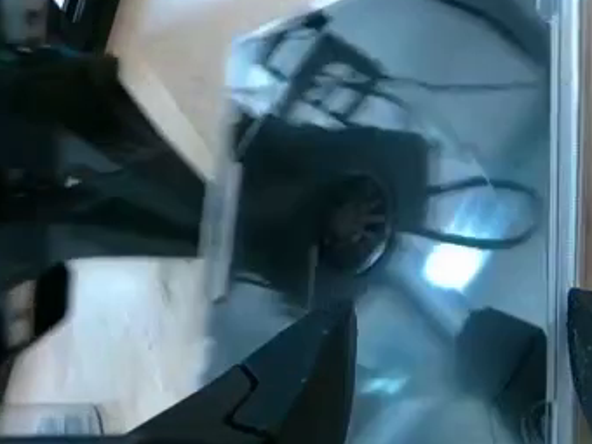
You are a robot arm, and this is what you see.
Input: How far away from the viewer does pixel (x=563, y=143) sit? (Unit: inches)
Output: 4.4
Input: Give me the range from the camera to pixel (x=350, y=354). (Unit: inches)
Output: 3.9
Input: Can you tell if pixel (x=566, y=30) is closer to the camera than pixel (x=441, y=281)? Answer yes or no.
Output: Yes
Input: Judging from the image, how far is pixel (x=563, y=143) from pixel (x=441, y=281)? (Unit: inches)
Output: 1.8
